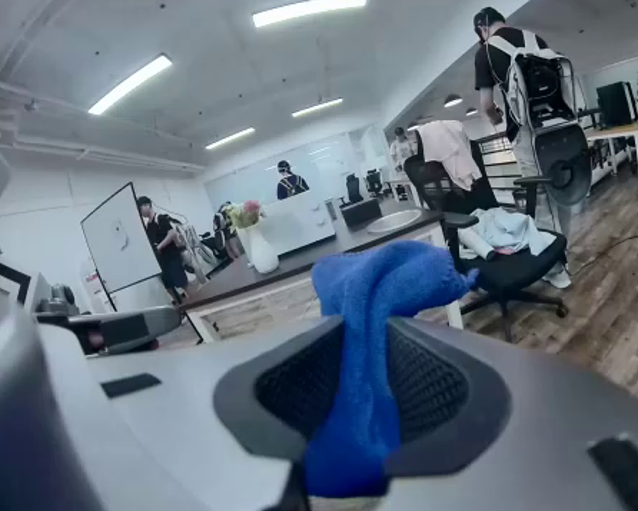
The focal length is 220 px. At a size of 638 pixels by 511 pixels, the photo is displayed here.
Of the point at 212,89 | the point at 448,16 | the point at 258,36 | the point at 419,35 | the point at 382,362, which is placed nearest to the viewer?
the point at 382,362

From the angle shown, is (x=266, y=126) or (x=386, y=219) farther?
(x=266, y=126)

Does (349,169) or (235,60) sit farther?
(349,169)

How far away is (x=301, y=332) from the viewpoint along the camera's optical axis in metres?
0.097

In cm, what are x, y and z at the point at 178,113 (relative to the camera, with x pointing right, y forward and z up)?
(-324.2, 381.6, 285.0)

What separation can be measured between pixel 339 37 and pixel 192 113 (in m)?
3.595

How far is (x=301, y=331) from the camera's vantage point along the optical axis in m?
0.098

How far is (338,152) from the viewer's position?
15.924 feet

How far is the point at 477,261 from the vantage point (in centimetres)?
85.2

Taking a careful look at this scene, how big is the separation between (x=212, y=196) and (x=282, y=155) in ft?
7.144

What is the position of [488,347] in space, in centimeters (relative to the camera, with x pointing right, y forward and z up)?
(6.0, 6.4, -3.8)

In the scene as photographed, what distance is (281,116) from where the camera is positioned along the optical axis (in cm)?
470.1

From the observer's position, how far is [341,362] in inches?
4.50

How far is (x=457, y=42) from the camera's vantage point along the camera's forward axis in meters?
1.544

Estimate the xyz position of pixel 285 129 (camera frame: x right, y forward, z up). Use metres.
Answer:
(-0.947, 4.827, 3.060)

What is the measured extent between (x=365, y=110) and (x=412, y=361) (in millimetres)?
5883

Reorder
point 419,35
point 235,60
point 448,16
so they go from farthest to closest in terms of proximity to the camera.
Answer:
point 235,60 → point 419,35 → point 448,16

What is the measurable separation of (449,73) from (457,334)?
4.063 meters

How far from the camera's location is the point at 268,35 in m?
2.389

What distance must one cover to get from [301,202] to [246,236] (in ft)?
0.965

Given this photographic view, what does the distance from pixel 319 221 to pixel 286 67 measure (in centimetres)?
439.7

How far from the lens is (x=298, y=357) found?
8.3cm

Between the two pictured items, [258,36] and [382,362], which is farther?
[258,36]
